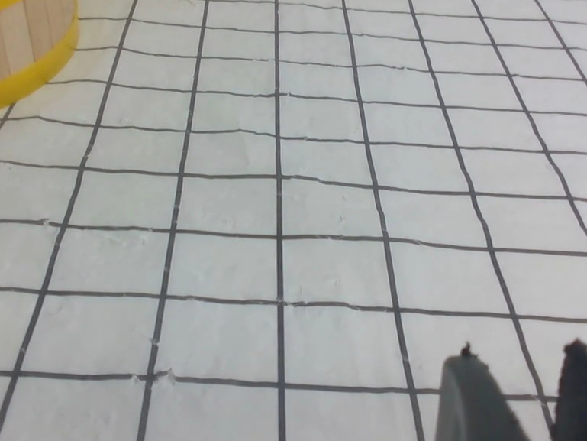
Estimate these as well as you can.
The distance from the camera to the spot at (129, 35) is 43 centimetres.
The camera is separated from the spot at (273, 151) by 36 centimetres.
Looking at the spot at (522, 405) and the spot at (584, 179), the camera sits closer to the spot at (522, 405).
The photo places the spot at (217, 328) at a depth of 27 centimetres.
